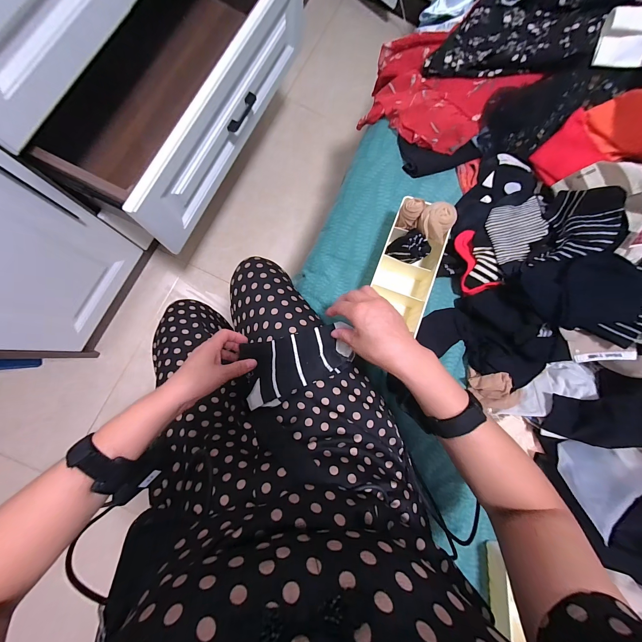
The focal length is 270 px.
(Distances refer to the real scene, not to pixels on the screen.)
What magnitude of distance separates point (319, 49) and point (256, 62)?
72.2 cm

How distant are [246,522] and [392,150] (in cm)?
66.1

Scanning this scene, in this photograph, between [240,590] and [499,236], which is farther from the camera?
[499,236]

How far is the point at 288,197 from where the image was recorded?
41.73 inches

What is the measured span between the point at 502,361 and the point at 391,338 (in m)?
0.251

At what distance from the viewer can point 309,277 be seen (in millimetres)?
528

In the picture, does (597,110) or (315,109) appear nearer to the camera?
(597,110)

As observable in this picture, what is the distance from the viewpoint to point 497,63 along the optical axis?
19.33 inches

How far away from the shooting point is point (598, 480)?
0.386 m

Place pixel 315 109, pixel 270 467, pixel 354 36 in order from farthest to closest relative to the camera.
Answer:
pixel 354 36
pixel 315 109
pixel 270 467

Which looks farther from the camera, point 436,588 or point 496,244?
point 496,244

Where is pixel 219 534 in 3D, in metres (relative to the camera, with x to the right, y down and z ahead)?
(-0.095, 0.200, 0.254)

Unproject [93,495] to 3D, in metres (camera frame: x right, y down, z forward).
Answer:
(-0.223, 0.172, 0.265)

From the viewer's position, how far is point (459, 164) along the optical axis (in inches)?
20.77

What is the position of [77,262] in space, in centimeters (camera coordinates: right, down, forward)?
(-64.3, -15.4, 71.4)

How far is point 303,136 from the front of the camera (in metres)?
1.086

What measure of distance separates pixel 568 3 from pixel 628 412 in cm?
68.5

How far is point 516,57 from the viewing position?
0.476 metres

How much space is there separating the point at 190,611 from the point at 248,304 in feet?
1.148

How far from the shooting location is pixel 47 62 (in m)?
0.456

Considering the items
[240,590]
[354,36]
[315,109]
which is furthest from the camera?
[354,36]

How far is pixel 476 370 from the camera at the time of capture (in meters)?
0.453

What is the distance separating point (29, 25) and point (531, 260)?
877 millimetres
